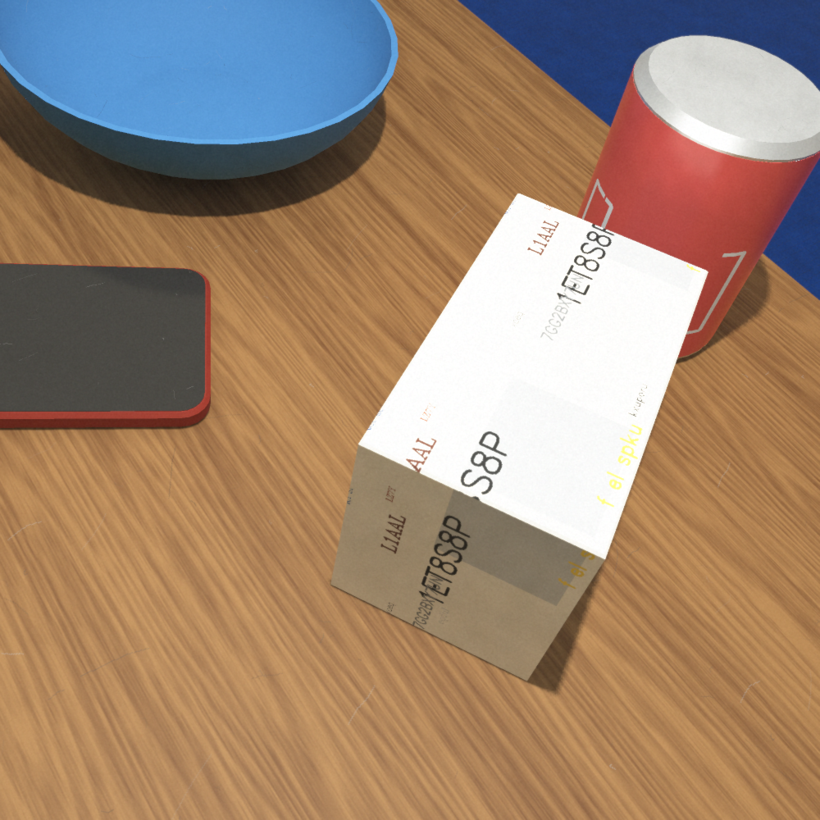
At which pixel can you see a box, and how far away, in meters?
(516, 435), 0.258 meters

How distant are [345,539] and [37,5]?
30.9 centimetres

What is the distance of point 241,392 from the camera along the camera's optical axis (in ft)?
1.16

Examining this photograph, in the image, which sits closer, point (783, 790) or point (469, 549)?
point (469, 549)

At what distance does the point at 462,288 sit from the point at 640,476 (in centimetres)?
11.7

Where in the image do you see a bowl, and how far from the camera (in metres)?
(200, 77), 0.467 metres

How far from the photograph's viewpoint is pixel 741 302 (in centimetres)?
43.2

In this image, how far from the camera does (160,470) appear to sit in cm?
32.5

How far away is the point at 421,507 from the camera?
0.840ft

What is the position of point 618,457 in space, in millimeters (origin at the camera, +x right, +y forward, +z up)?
(58, 259, -13)

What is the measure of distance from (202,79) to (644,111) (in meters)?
0.24

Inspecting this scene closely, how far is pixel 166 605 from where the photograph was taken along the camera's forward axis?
0.29 m

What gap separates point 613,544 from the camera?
33.6 cm

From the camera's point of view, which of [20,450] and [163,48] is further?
[163,48]

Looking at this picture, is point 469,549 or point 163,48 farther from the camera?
point 163,48

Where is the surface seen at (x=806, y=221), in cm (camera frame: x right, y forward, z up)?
(85.5, 202.4, 40.6)

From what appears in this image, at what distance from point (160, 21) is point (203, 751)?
0.36 m

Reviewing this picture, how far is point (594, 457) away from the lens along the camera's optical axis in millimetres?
257

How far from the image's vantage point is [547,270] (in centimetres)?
30.3
